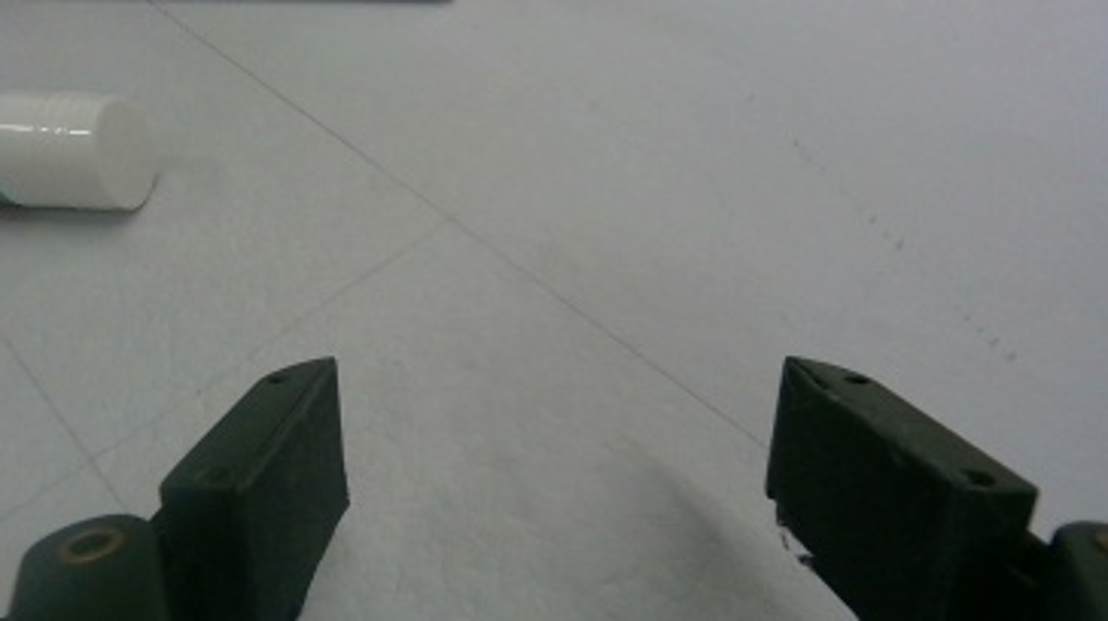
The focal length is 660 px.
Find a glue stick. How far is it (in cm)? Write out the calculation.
Position in the image: (7, 147)
Opposite edges: (3, 203), (5, 94)
Size in pixels = √((5 - 3)² + (203 - 94)²) = 109 px
Physical size ≈ 2.4 cm
Distance = focal length · physical size / size in pixels = 660 · 2.4 / 109 = 14.5 cm
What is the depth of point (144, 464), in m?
0.122
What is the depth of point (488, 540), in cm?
11.4
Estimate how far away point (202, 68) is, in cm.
19.6
